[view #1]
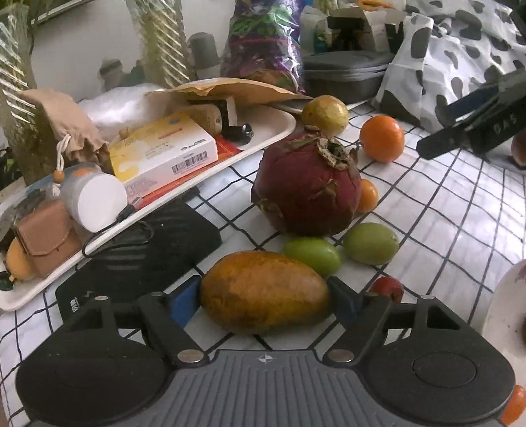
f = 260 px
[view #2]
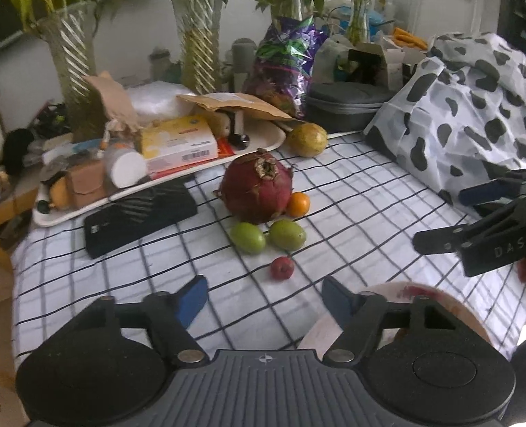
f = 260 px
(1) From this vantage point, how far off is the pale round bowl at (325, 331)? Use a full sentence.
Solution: The range from the camera to the pale round bowl at (325, 331) is 17.4 cm.
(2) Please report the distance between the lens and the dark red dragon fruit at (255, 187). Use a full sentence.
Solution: Looking through the camera, the dark red dragon fruit at (255, 187) is about 24.4 cm away.
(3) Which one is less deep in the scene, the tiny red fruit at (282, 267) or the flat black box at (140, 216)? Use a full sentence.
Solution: Between the flat black box at (140, 216) and the tiny red fruit at (282, 267), the nearer to the camera turns out to be the tiny red fruit.
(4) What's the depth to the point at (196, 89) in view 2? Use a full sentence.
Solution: The camera's distance to the point at (196, 89) in view 2 comes out to 42.4 cm.
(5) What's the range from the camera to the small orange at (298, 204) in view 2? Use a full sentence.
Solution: In camera coordinates, the small orange at (298, 204) in view 2 has a depth of 28.5 cm.
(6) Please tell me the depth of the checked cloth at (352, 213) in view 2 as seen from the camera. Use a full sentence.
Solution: The depth of the checked cloth at (352, 213) in view 2 is 30.5 cm.
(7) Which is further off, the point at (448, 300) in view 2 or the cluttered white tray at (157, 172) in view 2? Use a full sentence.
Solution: Looking at the point at (448, 300) in view 2 and the cluttered white tray at (157, 172) in view 2, the one further back is the cluttered white tray at (157, 172) in view 2.
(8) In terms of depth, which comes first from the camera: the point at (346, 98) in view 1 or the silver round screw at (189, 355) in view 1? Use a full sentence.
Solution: Of the point at (346, 98) in view 1 and the silver round screw at (189, 355) in view 1, the lower depth value goes to the silver round screw at (189, 355) in view 1.
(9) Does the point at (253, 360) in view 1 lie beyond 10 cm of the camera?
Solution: no
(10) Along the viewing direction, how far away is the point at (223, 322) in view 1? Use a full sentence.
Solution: The camera's distance to the point at (223, 322) in view 1 comes out to 12.6 cm.
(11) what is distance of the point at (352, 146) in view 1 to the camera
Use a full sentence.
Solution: The camera is separated from the point at (352, 146) in view 1 by 28.9 cm.
